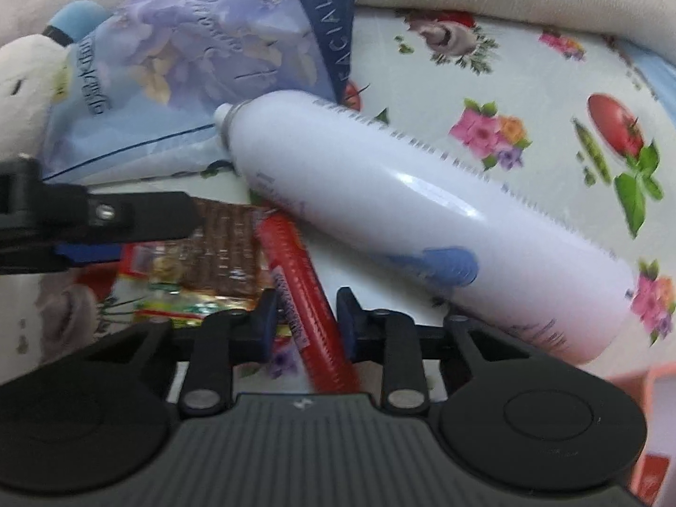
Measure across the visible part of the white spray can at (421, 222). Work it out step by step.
True size ≈ 5.2 cm
Endpoints: (395, 270), (454, 163)
Apparent size = √((454 − 395)² + (270 − 163)²) = 122 px
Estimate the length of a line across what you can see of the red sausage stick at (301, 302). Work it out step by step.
True size ≈ 1.7 cm
Endpoints: (285, 309), (324, 294)
Apparent size = √((324 − 285)² + (309 − 294)²) = 42 px
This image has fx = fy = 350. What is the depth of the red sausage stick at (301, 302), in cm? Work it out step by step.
Depth = focal length × true size / apparent size = 350 × 1.7 / 42 = 14.2 cm
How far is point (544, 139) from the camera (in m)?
0.198
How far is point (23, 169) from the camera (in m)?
0.070
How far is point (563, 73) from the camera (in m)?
0.226
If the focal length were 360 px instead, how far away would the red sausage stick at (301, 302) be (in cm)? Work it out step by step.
Depth = focal length × true size / apparent size = 360 × 1.7 / 42 = 14.6 cm
